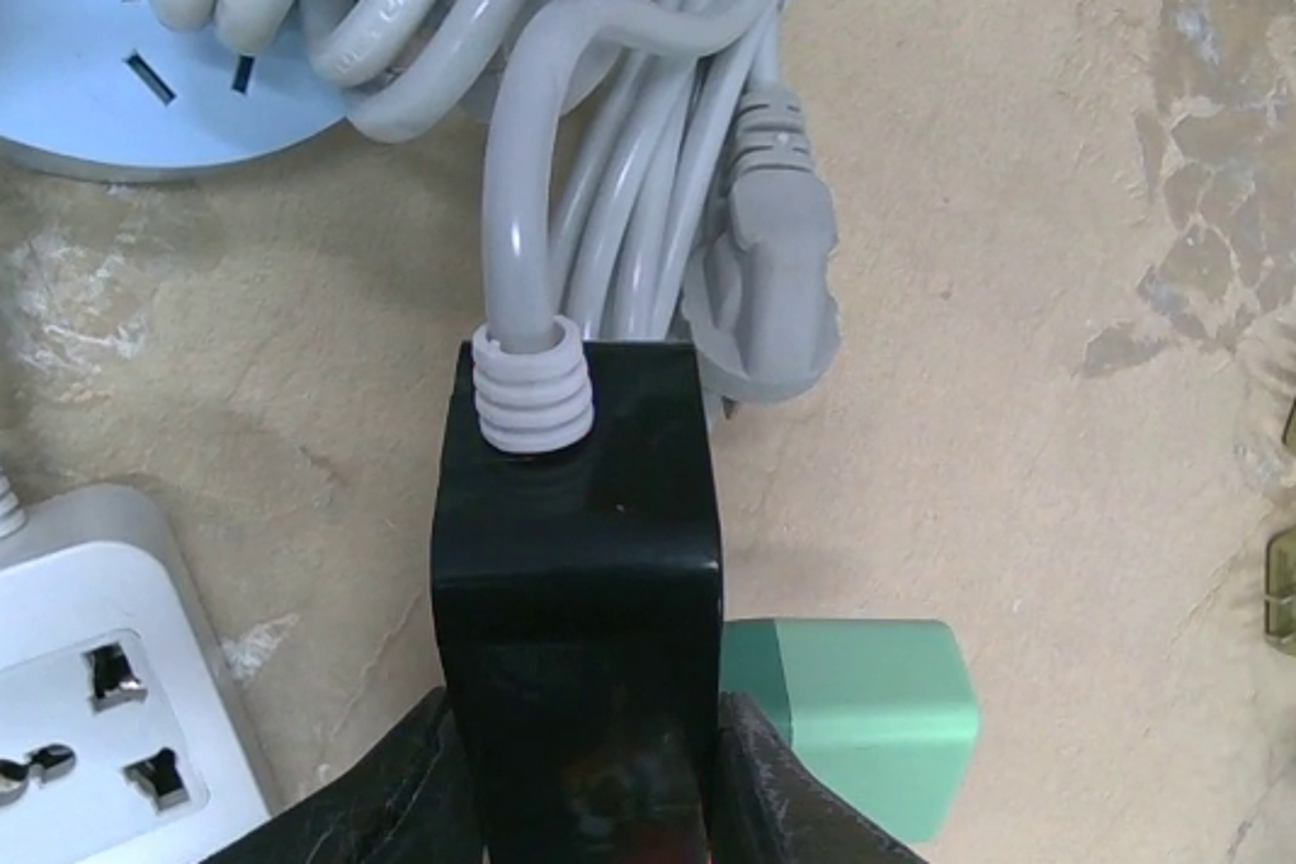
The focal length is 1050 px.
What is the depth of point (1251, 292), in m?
0.310
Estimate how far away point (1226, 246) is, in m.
0.301
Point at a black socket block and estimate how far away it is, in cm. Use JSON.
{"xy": [578, 549], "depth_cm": 11.0}
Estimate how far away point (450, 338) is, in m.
0.210
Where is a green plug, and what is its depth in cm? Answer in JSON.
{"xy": [855, 722], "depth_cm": 16.8}
